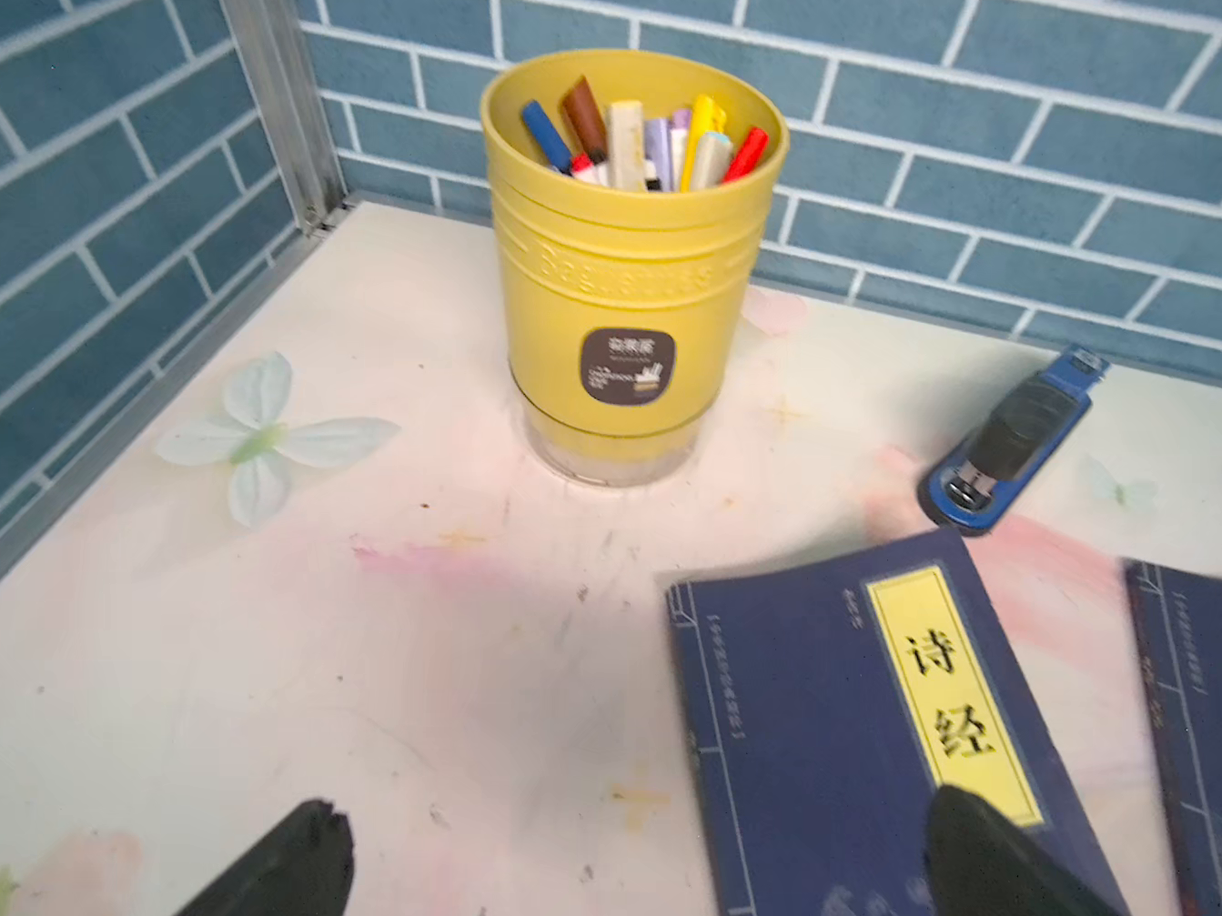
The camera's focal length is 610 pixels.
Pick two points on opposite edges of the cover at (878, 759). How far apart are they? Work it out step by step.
True size ≈ 12.8 cm
Edges: (701, 796), (1043, 725)
Apparent size = √((1043 - 701)² + (796 - 725)²) = 349 px
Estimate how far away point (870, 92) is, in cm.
37.1
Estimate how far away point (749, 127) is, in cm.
25.3
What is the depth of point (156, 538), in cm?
28.5
